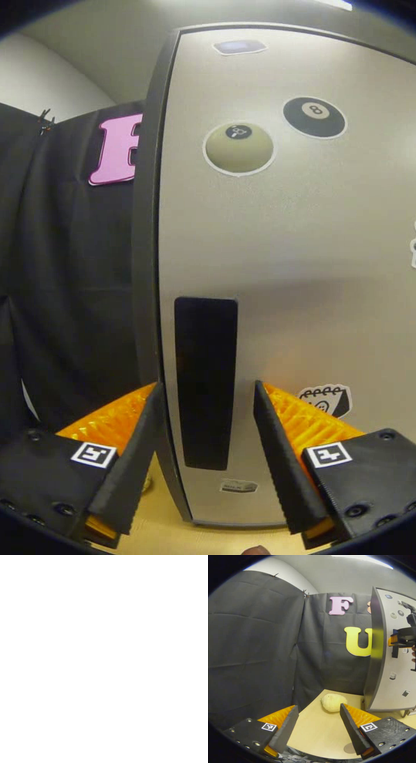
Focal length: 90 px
Operator: Tell me the distance between the camera and the tall grey cabinet near column 395, row 670. In centimetres, please.
Robot: 30.4 centimeters.
Operator: what depth is the spot at pixel column 332, row 638 at
In centimetres, please.
Robot: 91.6 centimeters.
Operator: Where along the depth axis is the spot at pixel column 294, row 653, counting from the camera, in centimetres?
Robot: 99.5 centimeters.
Operator: Guess how far the spot at pixel column 294, row 728 is from the lens. In centimetres, please.
Robot: 39.2 centimeters.
